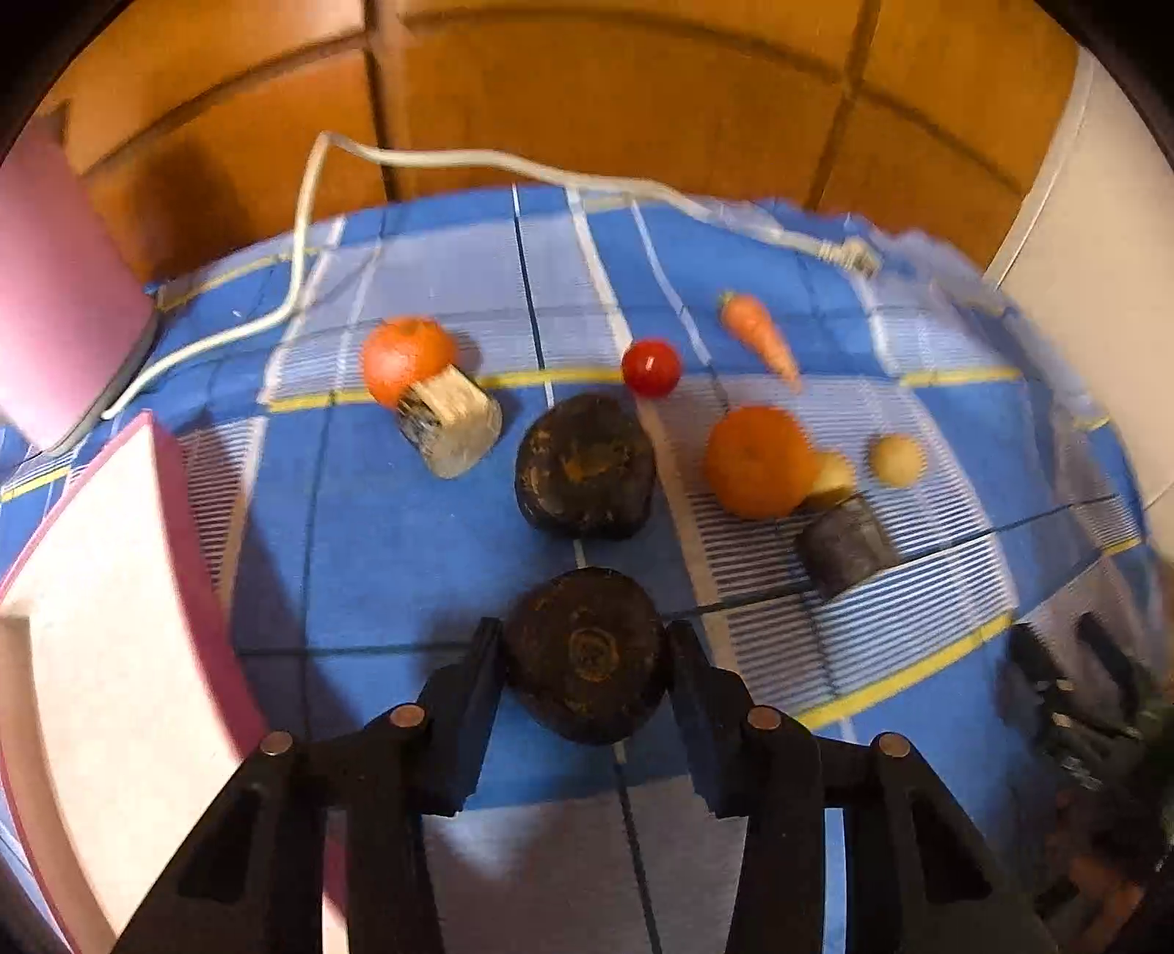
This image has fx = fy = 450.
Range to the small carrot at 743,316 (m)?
roughly 0.21 m
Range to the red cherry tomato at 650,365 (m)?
roughly 0.17 m
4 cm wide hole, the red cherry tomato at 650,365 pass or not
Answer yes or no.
yes
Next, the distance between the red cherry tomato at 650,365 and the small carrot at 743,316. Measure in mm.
roughly 75 mm
